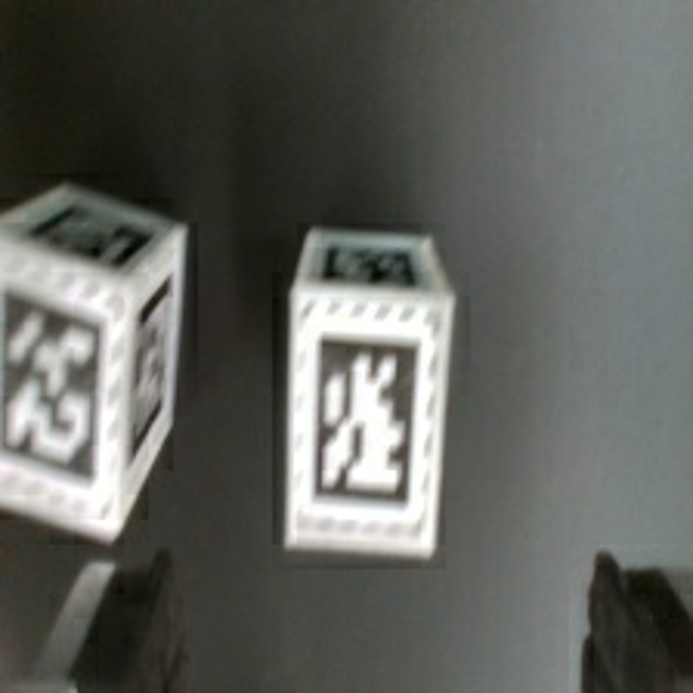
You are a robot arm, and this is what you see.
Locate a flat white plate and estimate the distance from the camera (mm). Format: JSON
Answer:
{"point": null, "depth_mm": null}
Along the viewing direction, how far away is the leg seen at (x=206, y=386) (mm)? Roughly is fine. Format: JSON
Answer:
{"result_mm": null}
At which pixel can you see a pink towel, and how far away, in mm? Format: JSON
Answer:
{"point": null, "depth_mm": null}
